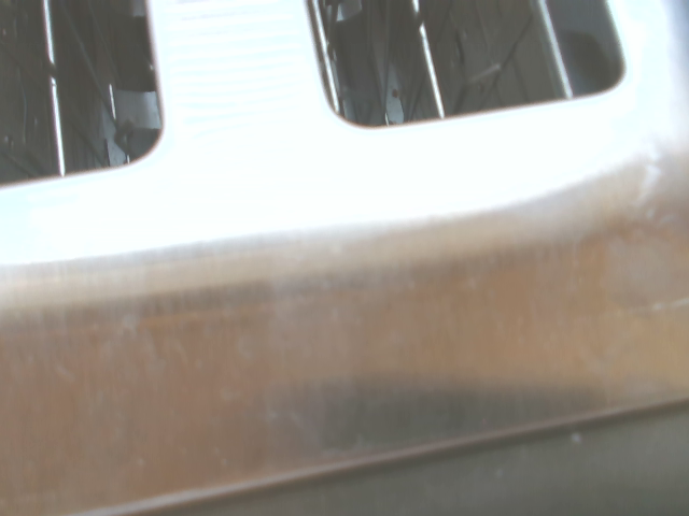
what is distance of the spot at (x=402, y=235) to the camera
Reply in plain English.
Looking through the camera, the spot at (x=402, y=235) is about 7.5 cm away.

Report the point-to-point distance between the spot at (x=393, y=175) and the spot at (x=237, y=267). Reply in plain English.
The spot at (x=393, y=175) and the spot at (x=237, y=267) sit about 2.1 cm from each other.

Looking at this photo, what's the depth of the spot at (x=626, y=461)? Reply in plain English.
The estimated depth of the spot at (x=626, y=461) from the camera is 7.3 cm.

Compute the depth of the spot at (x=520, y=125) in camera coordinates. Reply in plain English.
The picture puts the spot at (x=520, y=125) at a depth of 8.0 cm.

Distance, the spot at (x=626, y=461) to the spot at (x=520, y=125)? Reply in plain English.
The spot at (x=626, y=461) and the spot at (x=520, y=125) are 4.1 cm apart.

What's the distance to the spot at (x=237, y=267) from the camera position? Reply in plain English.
Measured from the camera, the spot at (x=237, y=267) is 7.3 cm away.

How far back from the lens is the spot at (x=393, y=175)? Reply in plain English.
The distance between the lens and the spot at (x=393, y=175) is 7.7 cm.

